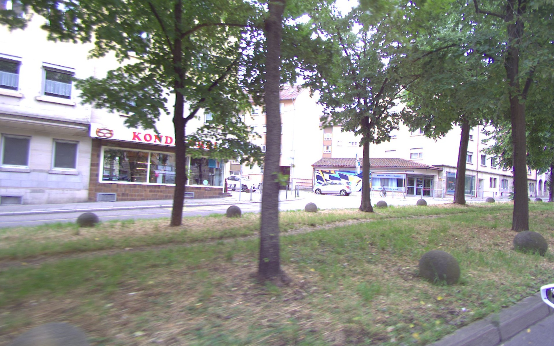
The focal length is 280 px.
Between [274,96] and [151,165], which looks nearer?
[274,96]

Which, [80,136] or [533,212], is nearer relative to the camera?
[533,212]

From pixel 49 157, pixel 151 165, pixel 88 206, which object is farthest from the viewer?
pixel 151 165

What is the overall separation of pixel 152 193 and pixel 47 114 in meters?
6.04

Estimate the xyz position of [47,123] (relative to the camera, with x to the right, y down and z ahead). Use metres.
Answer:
(-11.08, -2.38, 13.57)

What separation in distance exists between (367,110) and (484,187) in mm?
38053

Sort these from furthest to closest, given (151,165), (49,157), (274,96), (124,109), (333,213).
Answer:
(151,165) > (49,157) > (333,213) > (124,109) > (274,96)

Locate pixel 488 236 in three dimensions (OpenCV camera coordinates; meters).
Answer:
(4.61, 1.31, 6.25)

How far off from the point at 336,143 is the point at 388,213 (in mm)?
54797

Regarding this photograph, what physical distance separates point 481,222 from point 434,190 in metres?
27.8

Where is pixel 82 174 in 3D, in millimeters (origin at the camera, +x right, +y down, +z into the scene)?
(-10248, -33, 14783)

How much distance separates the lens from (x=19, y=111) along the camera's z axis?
13.0 m

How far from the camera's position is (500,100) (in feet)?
26.0

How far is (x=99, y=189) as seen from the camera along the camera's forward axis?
1509cm

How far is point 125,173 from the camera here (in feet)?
64.6

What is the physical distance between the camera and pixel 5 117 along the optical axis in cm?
1282

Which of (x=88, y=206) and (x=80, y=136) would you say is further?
(x=80, y=136)

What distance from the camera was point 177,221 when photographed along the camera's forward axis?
7.31m

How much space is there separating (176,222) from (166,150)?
34.8ft

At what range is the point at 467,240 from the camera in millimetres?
5898

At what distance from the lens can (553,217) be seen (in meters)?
9.50

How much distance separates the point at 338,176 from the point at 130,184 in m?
25.4

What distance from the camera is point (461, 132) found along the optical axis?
14.8 m
